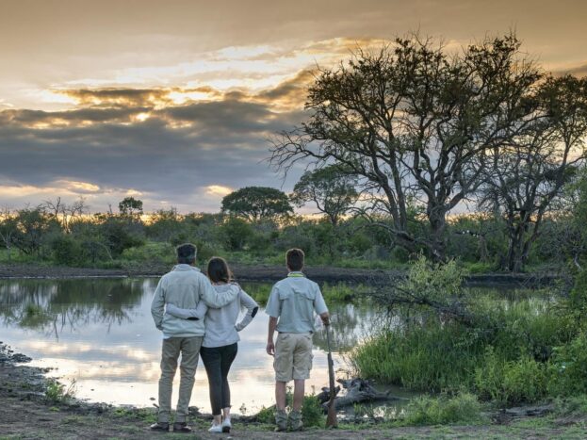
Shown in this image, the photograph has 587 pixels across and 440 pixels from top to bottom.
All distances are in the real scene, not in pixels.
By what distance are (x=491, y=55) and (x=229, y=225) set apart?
3220cm

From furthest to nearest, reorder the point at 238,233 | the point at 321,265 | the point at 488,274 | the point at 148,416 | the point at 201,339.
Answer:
the point at 238,233
the point at 321,265
the point at 488,274
the point at 148,416
the point at 201,339

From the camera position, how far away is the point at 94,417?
358 inches

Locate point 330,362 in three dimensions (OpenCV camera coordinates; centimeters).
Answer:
(44, 170, 857)

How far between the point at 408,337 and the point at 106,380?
5.76 meters

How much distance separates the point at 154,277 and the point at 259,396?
3056cm

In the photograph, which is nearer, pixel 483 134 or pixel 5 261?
pixel 483 134

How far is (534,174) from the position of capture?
96.5 feet

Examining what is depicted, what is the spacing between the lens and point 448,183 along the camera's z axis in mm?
26277

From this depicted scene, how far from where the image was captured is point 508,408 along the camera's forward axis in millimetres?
10436

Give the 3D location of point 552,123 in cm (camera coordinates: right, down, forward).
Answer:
(1136, -421, 3146)

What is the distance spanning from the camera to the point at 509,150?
2828cm

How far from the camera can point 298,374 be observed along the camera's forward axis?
8125mm

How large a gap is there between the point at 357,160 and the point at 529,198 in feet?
40.7

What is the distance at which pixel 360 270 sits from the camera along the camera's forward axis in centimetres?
4270

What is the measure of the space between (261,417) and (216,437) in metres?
2.34

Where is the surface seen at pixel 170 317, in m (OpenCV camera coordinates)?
(-1.33, 1.05, 7.72)

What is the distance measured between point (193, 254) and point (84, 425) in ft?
8.07

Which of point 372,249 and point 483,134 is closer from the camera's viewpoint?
point 483,134

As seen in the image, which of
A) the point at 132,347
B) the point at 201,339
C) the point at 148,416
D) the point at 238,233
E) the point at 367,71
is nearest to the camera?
the point at 201,339

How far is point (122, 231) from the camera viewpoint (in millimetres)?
51507

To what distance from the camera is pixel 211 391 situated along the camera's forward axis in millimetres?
7830

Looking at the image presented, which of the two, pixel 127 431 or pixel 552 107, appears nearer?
pixel 127 431
